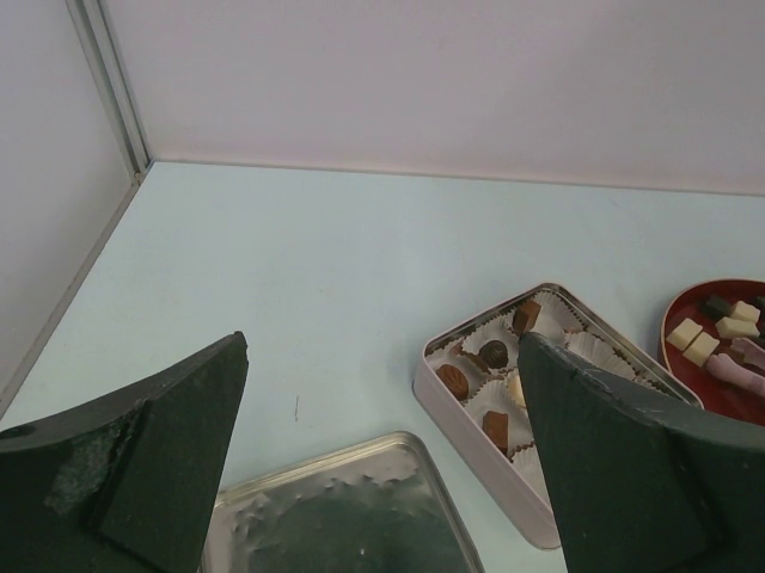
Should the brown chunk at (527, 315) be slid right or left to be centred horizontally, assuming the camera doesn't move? left
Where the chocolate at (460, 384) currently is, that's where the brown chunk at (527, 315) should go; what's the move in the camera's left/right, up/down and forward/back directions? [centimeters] 7.3cm to the left / 6.1cm down / 4.0cm back
